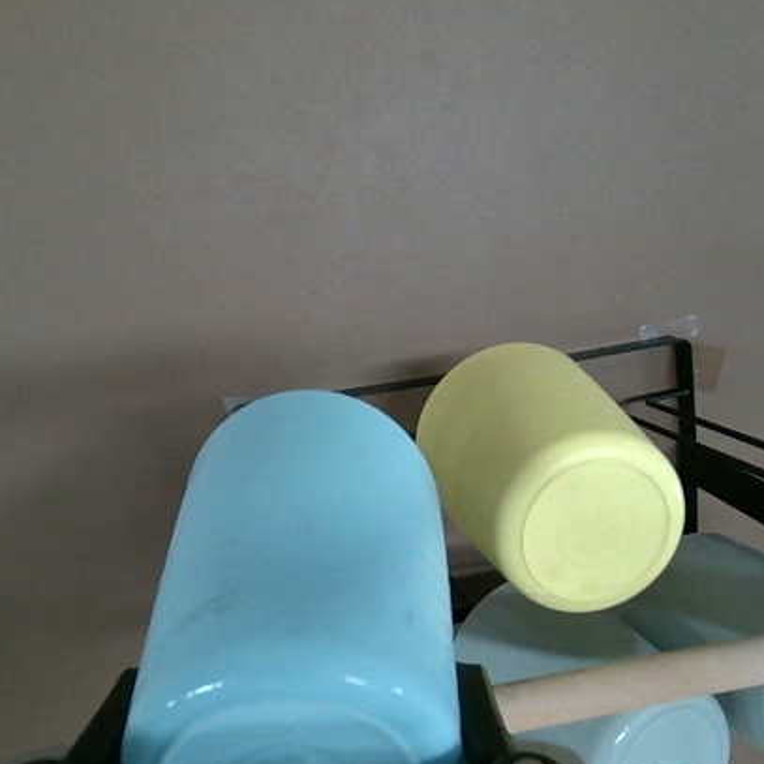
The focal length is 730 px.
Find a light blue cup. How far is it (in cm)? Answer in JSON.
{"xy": [293, 729], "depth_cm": 11.2}
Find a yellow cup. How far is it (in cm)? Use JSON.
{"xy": [564, 494], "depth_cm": 19.8}
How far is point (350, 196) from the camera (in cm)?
33.3
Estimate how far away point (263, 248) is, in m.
0.334
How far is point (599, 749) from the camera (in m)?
0.230
